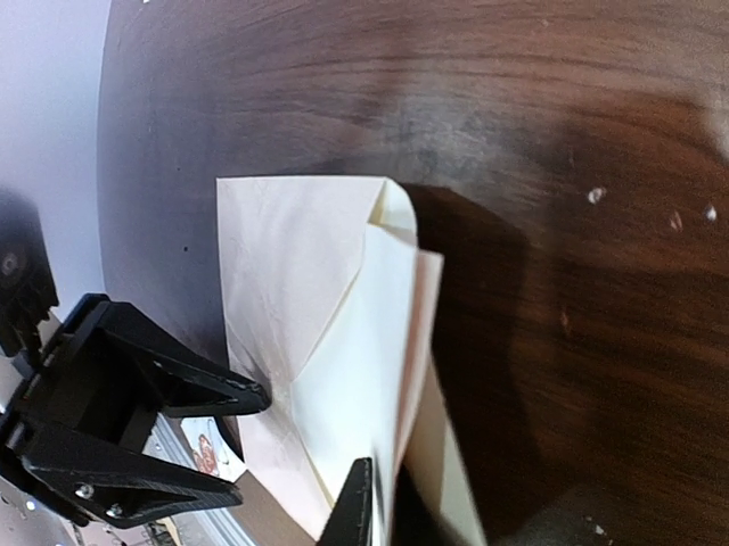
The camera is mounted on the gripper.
Input: What is the depth value of the point at (89, 451)? Reply in plain English.
Output: Estimated at 98 millimetres.
Input: What depth would a depth sensor at the camera report for the point at (391, 66)? Reply in plain English.
Output: Its depth is about 87 millimetres.
Input: nearer the camera? the point at (185, 314) or the point at (629, 441)
Reply in plain English.
Output: The point at (629, 441) is the nearer one.
Input: Distance of the point at (358, 249) from the lens? Reply in plain English.
Output: About 101 millimetres.
Input: how far is the point at (358, 249) from the point at (398, 59) in real life
Reply in plain English.
Output: Approximately 50 millimetres.
Input: What's the camera's distance to the point at (383, 261)? Reply in plain English.
Output: Roughly 92 millimetres.
